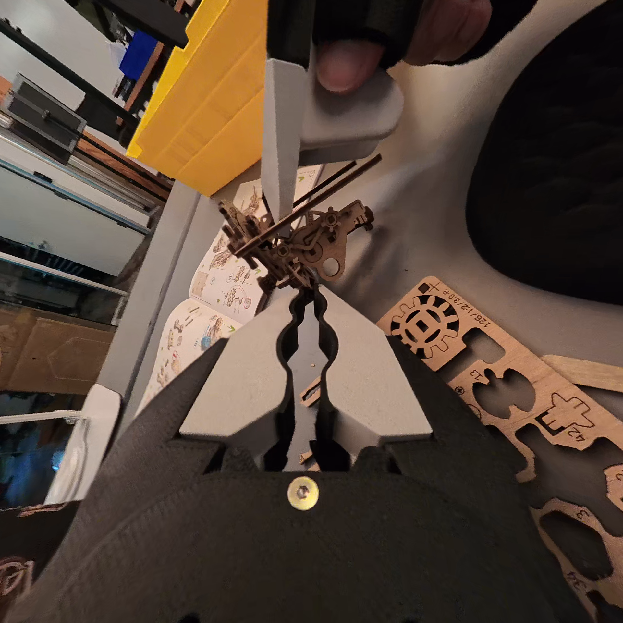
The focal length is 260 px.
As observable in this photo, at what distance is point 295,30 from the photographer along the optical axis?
88 mm

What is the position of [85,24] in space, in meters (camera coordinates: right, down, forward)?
(-3.252, -4.119, 3.756)

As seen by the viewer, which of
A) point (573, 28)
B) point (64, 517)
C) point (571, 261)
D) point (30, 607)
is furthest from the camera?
point (64, 517)

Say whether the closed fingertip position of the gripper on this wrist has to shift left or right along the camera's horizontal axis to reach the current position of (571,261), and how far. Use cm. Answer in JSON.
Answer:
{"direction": "right", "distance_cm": 8.7}

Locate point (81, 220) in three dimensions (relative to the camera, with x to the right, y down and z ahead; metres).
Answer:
(-2.914, -1.152, 3.308)

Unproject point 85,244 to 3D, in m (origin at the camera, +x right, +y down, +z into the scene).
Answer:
(-3.042, -0.906, 3.518)

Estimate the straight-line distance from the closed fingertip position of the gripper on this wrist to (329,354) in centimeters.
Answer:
5.9

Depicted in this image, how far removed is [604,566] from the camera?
2.85 inches

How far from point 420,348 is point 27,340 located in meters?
2.721

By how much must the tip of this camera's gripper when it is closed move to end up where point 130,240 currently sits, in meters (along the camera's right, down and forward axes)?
(-2.545, -0.985, 3.532)

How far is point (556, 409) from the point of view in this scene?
8.5 cm

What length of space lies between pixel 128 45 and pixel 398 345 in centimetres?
241.9

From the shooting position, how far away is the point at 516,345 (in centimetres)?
9.7

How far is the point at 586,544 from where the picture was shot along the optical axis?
76 mm

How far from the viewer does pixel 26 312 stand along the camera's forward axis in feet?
6.107

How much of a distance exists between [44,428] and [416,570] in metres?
3.914

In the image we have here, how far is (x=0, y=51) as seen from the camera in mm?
3138

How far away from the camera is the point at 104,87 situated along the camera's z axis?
385.1 cm

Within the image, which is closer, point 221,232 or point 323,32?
point 323,32

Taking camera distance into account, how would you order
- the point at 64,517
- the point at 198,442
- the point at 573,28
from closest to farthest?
the point at 198,442 < the point at 573,28 < the point at 64,517

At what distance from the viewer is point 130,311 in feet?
1.476

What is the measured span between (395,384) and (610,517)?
0.071m

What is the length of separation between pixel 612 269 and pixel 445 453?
0.079 m

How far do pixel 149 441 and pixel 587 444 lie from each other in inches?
4.87

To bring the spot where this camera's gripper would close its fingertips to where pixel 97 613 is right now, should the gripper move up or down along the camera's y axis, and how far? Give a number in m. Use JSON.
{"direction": "down", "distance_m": 0.058}

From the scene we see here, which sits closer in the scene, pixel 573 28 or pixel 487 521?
pixel 487 521

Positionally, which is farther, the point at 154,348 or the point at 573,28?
the point at 154,348
